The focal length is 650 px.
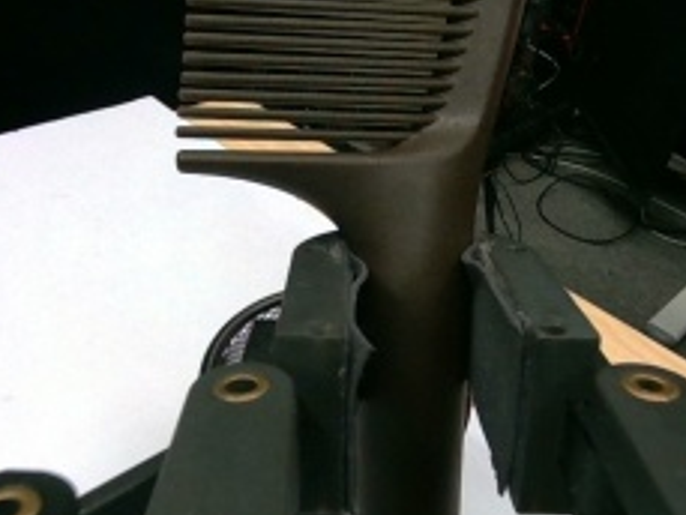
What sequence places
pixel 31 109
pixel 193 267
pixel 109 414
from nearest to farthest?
pixel 109 414 → pixel 193 267 → pixel 31 109

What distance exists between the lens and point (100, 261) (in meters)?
0.400

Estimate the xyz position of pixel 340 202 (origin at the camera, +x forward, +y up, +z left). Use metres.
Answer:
(0.085, 0.007, 0.000)

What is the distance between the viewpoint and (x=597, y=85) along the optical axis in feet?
5.977

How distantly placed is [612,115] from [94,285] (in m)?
1.654

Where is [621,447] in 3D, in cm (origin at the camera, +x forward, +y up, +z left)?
(6.0, -1.8, -2.6)

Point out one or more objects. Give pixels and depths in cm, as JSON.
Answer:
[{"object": "comb", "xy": [366, 25], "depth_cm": 8.2}]

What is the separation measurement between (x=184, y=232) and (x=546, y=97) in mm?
1696

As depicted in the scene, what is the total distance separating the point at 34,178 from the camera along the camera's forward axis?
0.462 meters

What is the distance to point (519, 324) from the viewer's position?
0.234ft

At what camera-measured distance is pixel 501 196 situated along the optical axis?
5.679ft

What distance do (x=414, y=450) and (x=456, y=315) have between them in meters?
0.020

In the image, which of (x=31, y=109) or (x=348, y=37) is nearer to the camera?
(x=348, y=37)

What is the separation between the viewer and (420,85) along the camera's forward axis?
0.082 m

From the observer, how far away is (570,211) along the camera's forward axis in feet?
5.565

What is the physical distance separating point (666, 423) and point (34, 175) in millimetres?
480

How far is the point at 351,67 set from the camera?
0.274ft
